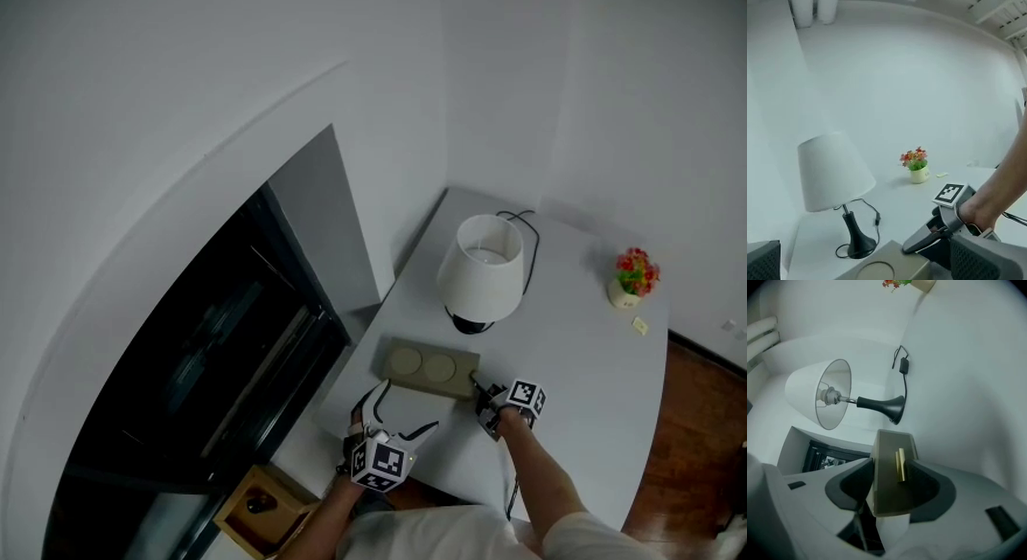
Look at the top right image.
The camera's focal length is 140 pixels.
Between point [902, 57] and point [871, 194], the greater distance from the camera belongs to point [902, 57].
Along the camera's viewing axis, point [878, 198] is 74.8 centimetres out.
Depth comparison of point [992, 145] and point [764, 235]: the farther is point [992, 145].
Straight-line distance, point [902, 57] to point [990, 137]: 156.0 centimetres.
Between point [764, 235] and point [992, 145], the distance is 247.7 centimetres.
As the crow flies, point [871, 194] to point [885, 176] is 32.6 centimetres.
